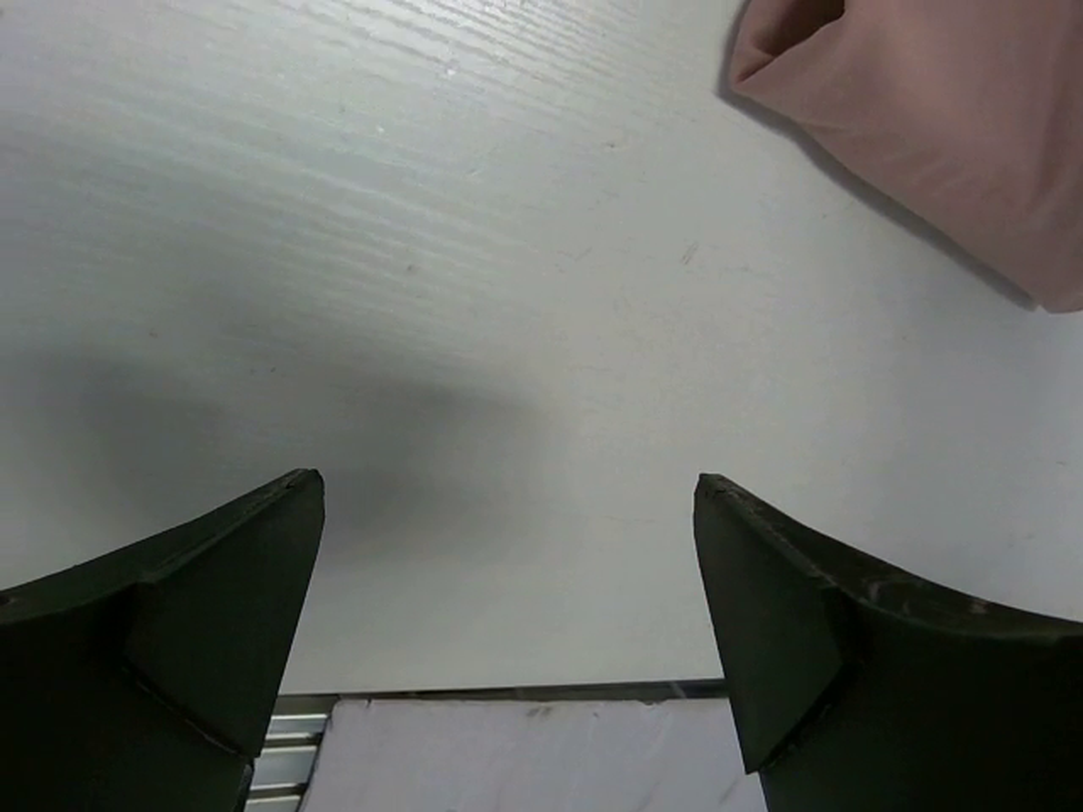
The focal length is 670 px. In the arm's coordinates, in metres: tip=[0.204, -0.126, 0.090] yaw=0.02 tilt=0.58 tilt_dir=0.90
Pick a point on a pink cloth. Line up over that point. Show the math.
Pink cloth: at (950, 100)
Where the gripper would land: (420, 367)
Offset right in the image: about 0.168 m
Offset up in the image: about 0.078 m
Image right, in the arm's axes = (cos(yaw), sin(yaw)) = (cos(0.02), sin(0.02)) = (1.000, 0.020)
Image up, in the arm's axes = (-sin(yaw), cos(yaw)) = (-0.020, 1.000)
Move = offset right * image right + offset up * image up = 0.168 * (1.000, 0.020) + 0.078 * (-0.020, 1.000) = (0.166, 0.081) m
Target = tip + move = (0.204, -0.126) + (0.166, 0.081) = (0.370, -0.045) m
Length of the move = sqrt(0.166^2 + 0.081^2) = 0.185 m
Lined up before moving (within 0.02 m)? 0.185 >= 0.02, so no
